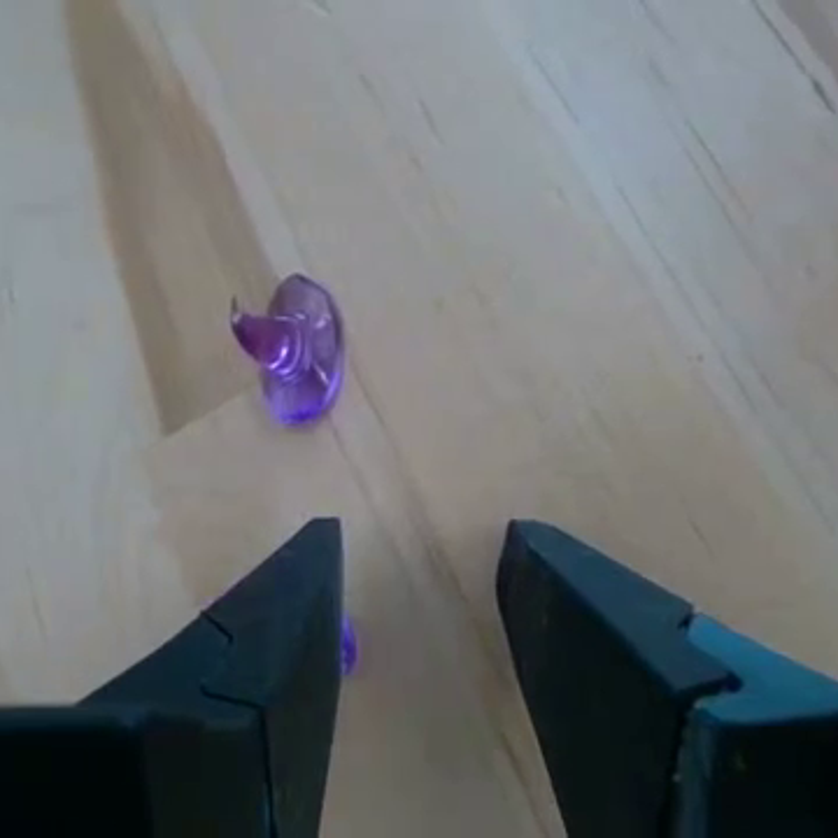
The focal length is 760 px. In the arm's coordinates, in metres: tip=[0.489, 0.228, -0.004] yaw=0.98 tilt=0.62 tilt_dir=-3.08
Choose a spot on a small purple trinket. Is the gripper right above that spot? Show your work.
Small purple trinket: at (289, 338)
Going straight down, the gripper lands at: (443, 548)
Gap right in the picture: about -0.023 m
Gap up in the picture: about 0.032 m
Picture right, in the arm's axes = (cos(yaw), sin(yaw)) = (cos(0.98), sin(0.98)) = (0.557, 0.830)
Picture up, in the arm's axes = (-sin(yaw), cos(yaw)) = (-0.830, 0.557)
Move = gap right * picture right + gap up * picture up = -0.023 * (0.557, 0.830) + 0.032 * (-0.830, 0.557) = (-0.039, -0.001) m
Target = tip + move = (0.489, 0.228) + (-0.039, -0.001) = (0.450, 0.227) m
Length of the move = sqrt((-0.039)^2 + (-0.001)^2) = 0.039 m
Lined up (within 0.02 m)? 0.039 >= 0.02, so no
